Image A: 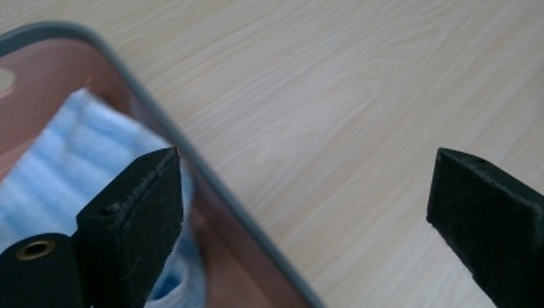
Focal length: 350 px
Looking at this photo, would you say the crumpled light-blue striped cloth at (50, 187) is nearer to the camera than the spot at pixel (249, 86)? yes
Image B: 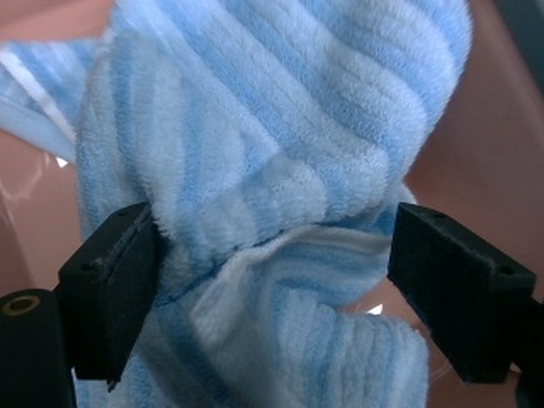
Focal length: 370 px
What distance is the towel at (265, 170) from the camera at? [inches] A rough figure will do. 4 in
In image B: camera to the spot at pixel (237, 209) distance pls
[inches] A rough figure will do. 4 in
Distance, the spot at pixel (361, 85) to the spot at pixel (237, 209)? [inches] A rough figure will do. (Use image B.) 2 in
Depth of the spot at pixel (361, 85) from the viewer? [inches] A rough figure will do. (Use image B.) 4 in
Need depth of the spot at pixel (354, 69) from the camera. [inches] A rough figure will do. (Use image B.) 4 in
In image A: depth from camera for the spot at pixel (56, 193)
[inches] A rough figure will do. 9 in
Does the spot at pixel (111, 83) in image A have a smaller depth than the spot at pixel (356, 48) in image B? no
